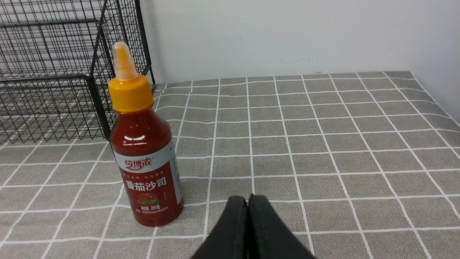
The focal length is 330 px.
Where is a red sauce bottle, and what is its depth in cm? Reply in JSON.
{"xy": [145, 154], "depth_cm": 27.8}
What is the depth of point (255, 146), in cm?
43.0
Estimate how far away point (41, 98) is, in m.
0.556
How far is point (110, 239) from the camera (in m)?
0.315
